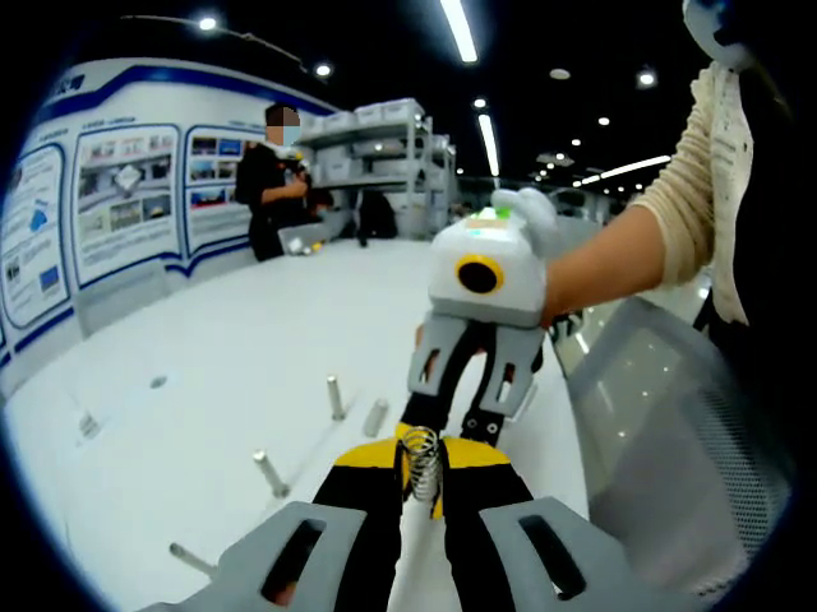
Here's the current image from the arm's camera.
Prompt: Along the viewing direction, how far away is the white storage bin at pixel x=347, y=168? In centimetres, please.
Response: ~239.4 cm

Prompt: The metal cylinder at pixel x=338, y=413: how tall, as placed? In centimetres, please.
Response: ~5.5 cm

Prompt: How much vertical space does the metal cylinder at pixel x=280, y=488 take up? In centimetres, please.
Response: ~5.7 cm

